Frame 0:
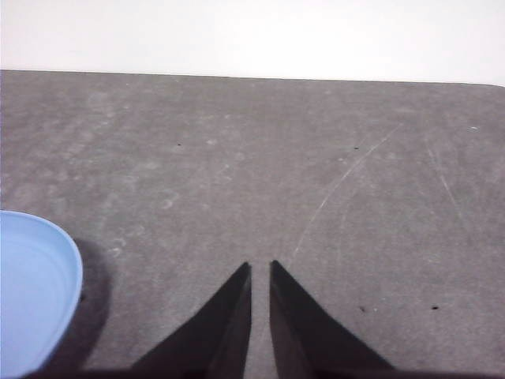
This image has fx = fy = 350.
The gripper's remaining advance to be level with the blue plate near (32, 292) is 10 cm.
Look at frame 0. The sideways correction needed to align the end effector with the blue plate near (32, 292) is 16 cm to the left.
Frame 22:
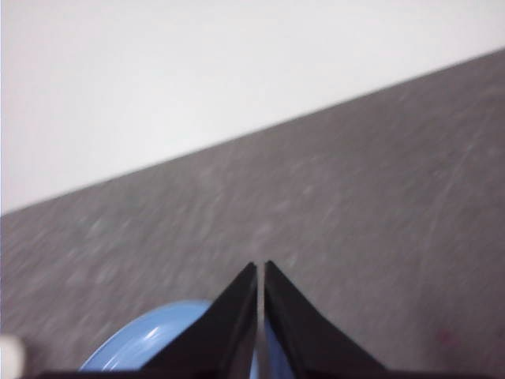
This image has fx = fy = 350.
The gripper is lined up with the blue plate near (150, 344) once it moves 11 cm to the left and 21 cm down.
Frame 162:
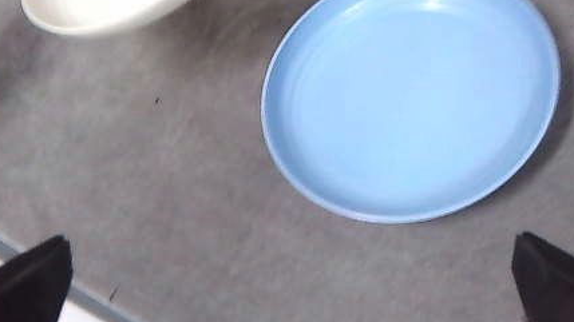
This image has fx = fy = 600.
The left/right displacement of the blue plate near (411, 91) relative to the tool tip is 8 cm to the right.
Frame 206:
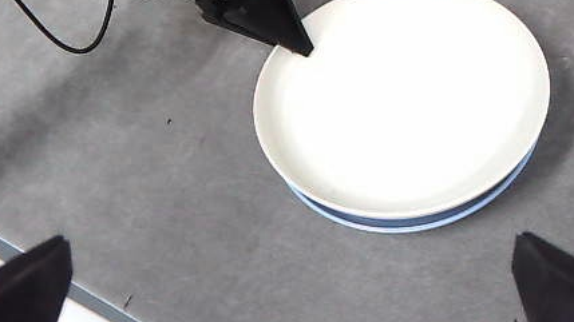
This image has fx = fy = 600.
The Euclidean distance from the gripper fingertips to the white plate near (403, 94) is 34 cm.
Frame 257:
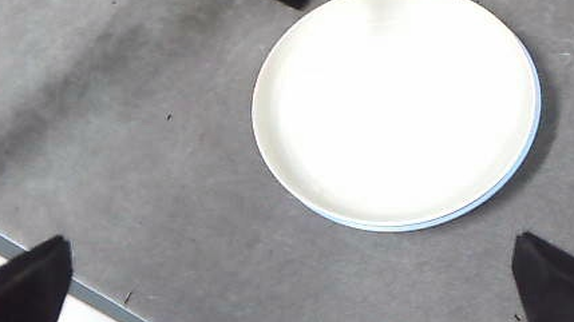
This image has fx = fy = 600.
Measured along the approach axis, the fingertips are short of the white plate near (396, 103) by 33 cm.
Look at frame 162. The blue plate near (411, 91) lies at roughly 42 cm from the camera.
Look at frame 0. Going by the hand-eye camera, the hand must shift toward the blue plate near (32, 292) down.
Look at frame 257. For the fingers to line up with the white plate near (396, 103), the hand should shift 8 cm to the right.
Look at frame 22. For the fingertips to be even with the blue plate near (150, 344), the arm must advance 18 cm.
